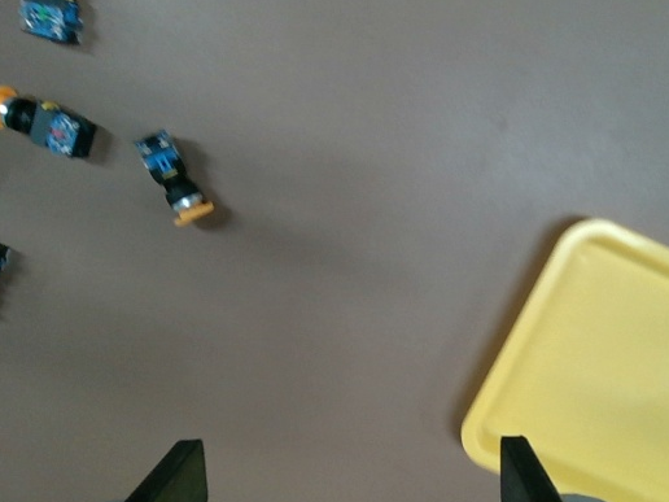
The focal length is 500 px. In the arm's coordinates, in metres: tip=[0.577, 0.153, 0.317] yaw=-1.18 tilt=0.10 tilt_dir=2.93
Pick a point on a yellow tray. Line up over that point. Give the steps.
Yellow tray: pixel (645, 371)
Where the gripper would land: (391, 259)
Error right in the image ≈ 0.249 m
Error up in the image ≈ -0.115 m
Image right, in the arm's axes = (cos(yaw), sin(yaw)) = (cos(-1.18), sin(-1.18)) = (0.381, -0.925)
Image up, in the arm's axes = (-sin(yaw), cos(yaw)) = (0.925, 0.381)
Move = error right × image right + error up × image up = 0.249 × (0.381, -0.925) + (-0.115) × (0.925, 0.381) = (-0.012, -0.274) m
New position = tip + move = (0.577, 0.153) + (-0.012, -0.274) = (0.565, -0.121) m
Distance to move = √((-0.012)² + (-0.274)²) = 0.274 m
Lined up already (within 0.02 m)? 0.274 ≥ 0.02, so no
